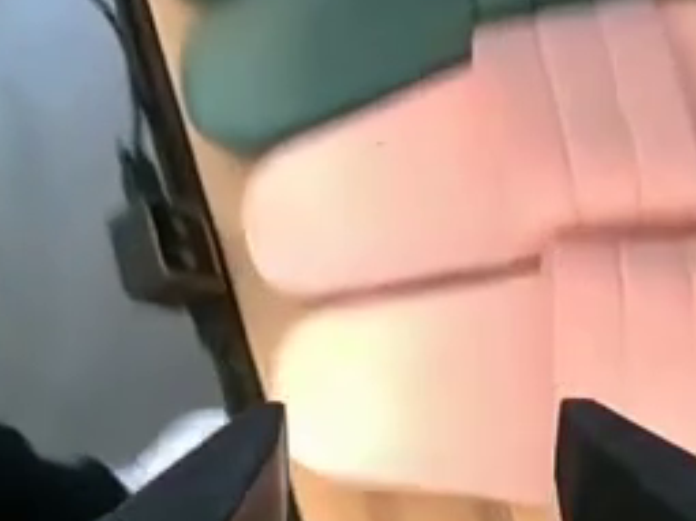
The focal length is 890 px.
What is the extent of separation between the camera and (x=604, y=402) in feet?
1.046

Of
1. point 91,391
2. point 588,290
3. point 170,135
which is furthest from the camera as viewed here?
point 91,391

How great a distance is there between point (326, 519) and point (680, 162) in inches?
8.42

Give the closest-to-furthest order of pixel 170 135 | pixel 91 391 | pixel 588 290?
pixel 588 290 < pixel 170 135 < pixel 91 391

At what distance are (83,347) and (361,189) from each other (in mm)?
1310

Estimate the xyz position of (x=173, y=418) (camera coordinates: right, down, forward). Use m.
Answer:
(-0.292, 0.266, 1.471)

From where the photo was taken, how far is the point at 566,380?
0.326 m

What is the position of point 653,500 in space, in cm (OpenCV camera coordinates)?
(2.7, 2.1, 7.8)

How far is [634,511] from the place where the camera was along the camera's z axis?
0.082 metres

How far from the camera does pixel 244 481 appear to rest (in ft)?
0.259

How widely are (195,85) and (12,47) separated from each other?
1.558 meters

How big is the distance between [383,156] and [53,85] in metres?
1.527

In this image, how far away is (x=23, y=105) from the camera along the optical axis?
178.8cm

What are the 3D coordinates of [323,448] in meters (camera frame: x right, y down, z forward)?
(-0.010, 0.080, 0.374)

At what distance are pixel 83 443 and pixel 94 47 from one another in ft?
2.474

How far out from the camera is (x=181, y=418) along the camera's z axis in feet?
4.798

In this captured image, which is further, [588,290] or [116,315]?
[116,315]

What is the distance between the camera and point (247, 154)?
1.439 feet

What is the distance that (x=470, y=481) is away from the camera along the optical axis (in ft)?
1.135

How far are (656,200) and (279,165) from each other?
170mm

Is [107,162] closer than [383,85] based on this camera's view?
No

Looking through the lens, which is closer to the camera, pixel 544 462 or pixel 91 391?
pixel 544 462

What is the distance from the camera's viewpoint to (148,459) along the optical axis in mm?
1474
